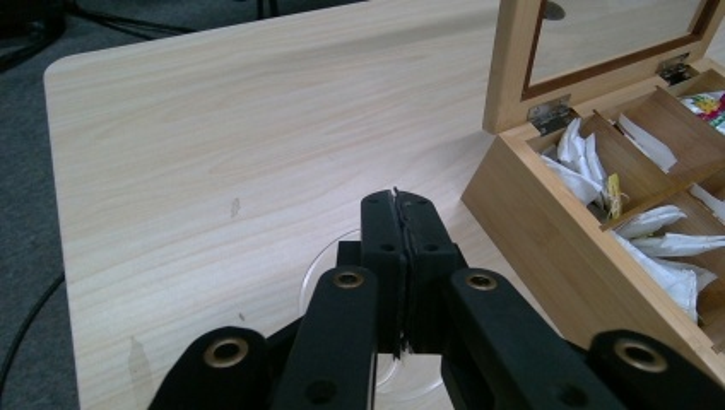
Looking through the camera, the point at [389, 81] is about 0.367 m away.
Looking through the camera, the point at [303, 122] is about 0.326 m away.
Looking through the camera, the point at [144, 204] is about 0.268 m away.
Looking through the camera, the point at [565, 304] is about 0.233 m away.
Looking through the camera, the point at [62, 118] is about 0.305 m away.
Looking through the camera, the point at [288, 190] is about 0.286 m away.
